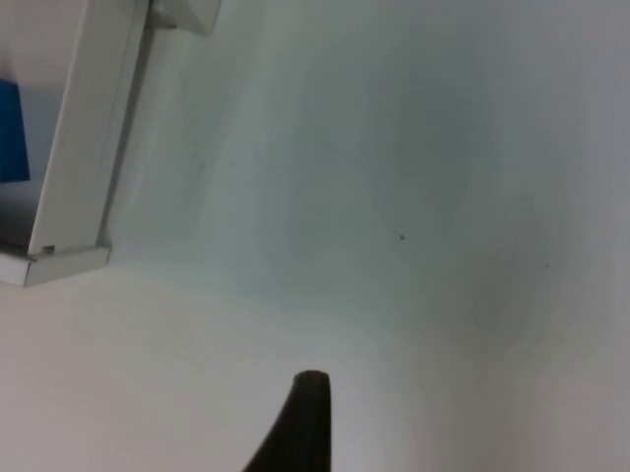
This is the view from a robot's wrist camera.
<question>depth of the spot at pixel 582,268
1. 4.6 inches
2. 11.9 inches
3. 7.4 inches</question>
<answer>2</answer>
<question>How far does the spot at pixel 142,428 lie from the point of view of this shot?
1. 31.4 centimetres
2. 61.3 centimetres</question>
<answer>1</answer>
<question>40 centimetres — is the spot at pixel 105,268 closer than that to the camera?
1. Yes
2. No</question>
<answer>1</answer>
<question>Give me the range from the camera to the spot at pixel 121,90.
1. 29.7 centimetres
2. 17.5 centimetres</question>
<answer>1</answer>
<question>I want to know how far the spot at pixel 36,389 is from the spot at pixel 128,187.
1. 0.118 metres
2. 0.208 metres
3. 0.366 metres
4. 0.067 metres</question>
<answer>1</answer>
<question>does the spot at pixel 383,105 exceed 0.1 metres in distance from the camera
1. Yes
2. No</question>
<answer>1</answer>
